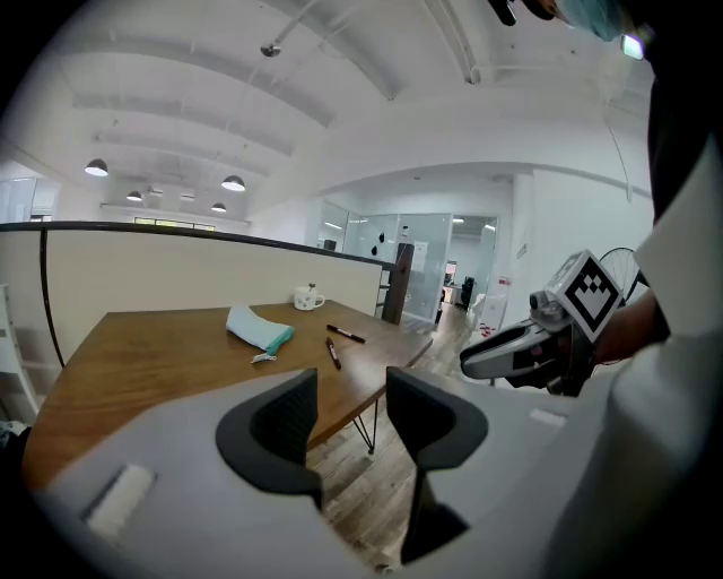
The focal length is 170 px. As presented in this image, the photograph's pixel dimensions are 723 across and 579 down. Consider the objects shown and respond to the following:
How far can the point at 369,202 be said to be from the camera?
440.1 centimetres

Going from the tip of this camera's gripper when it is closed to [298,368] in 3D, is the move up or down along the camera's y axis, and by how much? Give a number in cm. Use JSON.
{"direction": "down", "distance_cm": 12.1}

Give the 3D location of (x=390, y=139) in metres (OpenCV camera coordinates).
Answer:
(0.441, -2.018, 1.886)

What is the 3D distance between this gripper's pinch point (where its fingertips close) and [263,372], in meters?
0.294

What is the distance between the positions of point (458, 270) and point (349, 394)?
14.332 feet

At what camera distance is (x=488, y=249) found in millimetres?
3011

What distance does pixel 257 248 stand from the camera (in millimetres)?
618

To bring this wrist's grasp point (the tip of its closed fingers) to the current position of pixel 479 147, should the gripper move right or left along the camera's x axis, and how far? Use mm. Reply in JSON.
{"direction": "right", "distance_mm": 1234}

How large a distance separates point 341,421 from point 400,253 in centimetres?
182.1

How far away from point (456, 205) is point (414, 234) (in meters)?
1.136

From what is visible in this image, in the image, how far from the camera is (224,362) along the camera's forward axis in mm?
287

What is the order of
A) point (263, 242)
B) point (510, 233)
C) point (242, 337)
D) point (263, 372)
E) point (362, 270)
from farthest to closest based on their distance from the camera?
point (510, 233) → point (362, 270) → point (263, 242) → point (242, 337) → point (263, 372)

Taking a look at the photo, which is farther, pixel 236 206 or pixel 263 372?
pixel 236 206

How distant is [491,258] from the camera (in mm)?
2894

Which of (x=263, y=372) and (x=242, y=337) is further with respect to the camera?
(x=242, y=337)

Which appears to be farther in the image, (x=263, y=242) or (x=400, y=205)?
(x=400, y=205)

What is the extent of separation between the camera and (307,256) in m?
0.816

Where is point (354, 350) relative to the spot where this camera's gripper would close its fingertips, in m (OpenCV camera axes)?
(-0.019, 0.122, 0.348)

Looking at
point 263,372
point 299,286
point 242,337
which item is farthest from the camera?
point 299,286

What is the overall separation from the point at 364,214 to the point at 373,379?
4.750 m

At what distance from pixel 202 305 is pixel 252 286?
0.205m

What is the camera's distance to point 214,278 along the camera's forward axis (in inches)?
20.08

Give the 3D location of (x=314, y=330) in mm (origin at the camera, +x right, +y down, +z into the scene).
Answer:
(-142, 144, 540)

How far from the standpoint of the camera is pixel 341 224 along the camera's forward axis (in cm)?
444.8

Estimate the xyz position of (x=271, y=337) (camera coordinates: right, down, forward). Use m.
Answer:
(-0.216, 0.127, 0.392)

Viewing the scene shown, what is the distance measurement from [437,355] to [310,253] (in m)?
2.148

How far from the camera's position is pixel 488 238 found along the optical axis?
301.8 centimetres
